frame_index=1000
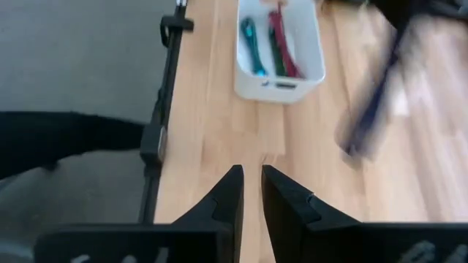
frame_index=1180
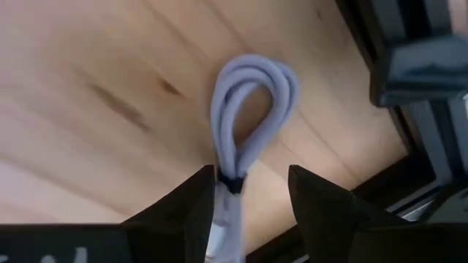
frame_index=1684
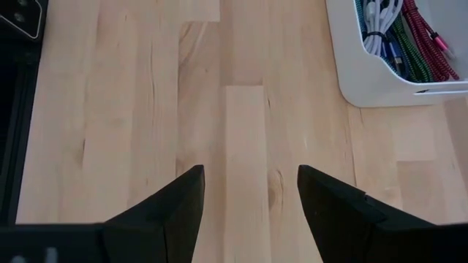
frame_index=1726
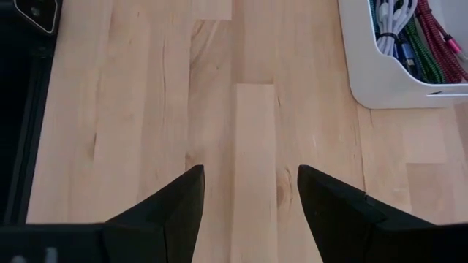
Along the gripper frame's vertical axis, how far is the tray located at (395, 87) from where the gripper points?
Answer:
You need 21 millimetres up.
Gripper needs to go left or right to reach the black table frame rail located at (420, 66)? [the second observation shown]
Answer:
Looks like right.
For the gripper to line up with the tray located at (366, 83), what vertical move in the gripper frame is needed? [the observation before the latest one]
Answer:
A correction of 22 millimetres up.
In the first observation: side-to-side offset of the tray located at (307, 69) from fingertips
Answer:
About 122 millimetres right, I think.
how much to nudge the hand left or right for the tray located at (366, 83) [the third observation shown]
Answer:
It's 113 millimetres right.
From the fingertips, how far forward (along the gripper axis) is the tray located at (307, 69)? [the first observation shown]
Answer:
Roughly 338 millimetres.
